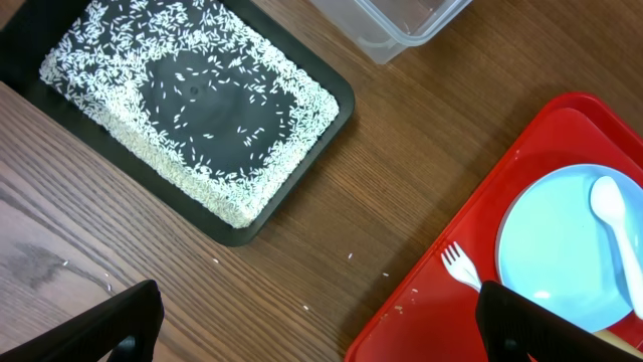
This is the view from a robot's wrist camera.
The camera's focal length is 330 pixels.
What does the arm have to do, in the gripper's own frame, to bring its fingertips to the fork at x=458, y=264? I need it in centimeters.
Right by 15 centimeters, down by 16 centimeters and forward by 20 centimeters.
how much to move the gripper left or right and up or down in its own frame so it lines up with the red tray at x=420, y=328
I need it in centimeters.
Right by 11 centimeters and down by 23 centimeters.
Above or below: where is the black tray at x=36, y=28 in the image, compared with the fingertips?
Above.
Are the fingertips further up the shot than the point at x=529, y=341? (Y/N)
Y.
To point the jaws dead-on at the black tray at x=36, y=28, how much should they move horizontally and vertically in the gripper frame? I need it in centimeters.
Left by 25 centimeters and up by 7 centimeters.
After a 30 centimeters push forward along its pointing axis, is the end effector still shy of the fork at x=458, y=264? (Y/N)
N.
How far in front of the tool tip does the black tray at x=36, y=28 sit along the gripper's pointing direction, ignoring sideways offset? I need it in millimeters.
245 millimeters.
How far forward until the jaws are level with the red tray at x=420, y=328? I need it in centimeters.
18 centimeters.
